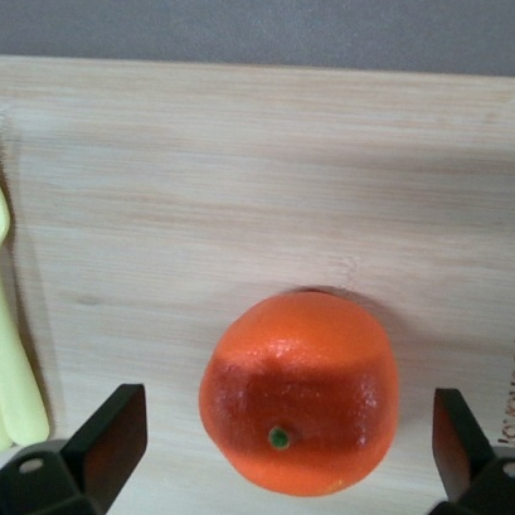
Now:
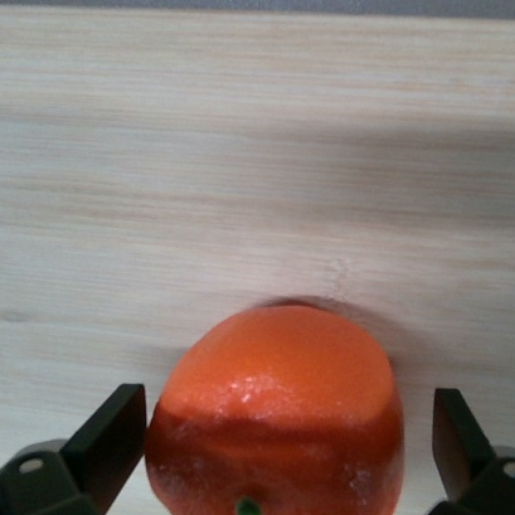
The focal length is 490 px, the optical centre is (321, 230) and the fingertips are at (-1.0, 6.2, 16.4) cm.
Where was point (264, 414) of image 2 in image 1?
[292, 366]
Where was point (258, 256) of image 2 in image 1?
[286, 253]
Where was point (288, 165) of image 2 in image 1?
[311, 183]
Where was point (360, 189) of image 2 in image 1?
[367, 202]
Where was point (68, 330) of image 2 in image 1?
[132, 312]
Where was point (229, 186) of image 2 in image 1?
[265, 199]
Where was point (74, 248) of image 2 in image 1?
[140, 246]
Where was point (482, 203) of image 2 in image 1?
[462, 214]
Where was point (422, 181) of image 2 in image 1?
[415, 197]
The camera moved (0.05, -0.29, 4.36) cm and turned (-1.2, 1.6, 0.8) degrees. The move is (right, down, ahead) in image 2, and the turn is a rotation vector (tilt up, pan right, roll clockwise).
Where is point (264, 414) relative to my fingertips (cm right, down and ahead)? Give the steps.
Same point in image 1: (292, 366)
Lens distortion: small
With the camera's turn undone = (292, 366) rotated by (1.2, -1.6, -0.8) degrees = (280, 356)
Disparity in y = 356 - 414 = -58 px
Pixels from centre = 356 - 230 = 126 px
Depth = (focal length · move down - pixels from centre · move ahead) / disparity = (490 · (-0.29) - 126 · 4.36) / (-58) = (-142.1 - 549.36) / (-58) = -691.46 / (-58) = 11.9 cm
Right of the camera = (x - centre x) · depth / focal length = (264 - 321) · 11.9 / 490 = -1.4 cm
Down from the camera = (y - centre y) · depth / focal length = (414 - 230) · 11.9 / 490 = 4.5 cm
Offset = (right, down, depth) - fingertips = (-1.4, 4.5, 11.9) - (-1.0, 6.2, 16.4) = (-0.4, -1.7, -4.5) cm
Between the fingers? no
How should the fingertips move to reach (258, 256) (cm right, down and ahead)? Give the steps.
Same point in image 1: (286, 253)
Lens distortion: small
With the camera's turn undone = (286, 253) rotated by (1.2, -1.6, -0.8) degrees = (273, 243)
Disparity in x = 273 - 258 = 15 px
Pixels from centre = 273 - 321 = -48 px
Depth = (focal length · move right - pixels from centre · move ahead) / disparity = (490 · 0.05 - (-48) · 4.36) / 15 = (24.5 - (-209.28)) / 15 = 233.78 / 15 = 15.6 cm
Right of the camera = (x - centre x) · depth / focal length = (258 - 321) · 15.6 / 490 = -2.0 cm
Down from the camera = (y - centre y) · depth / focal length = (256 - 230) · 15.6 / 490 = 0.8 cm
Offset = (right, down, depth) - fingertips = (-2.0, 0.8, 15.6) - (-1.0, 6.2, 16.4) = (-1.0, -5.4, -0.8) cm
Between the fingers? no
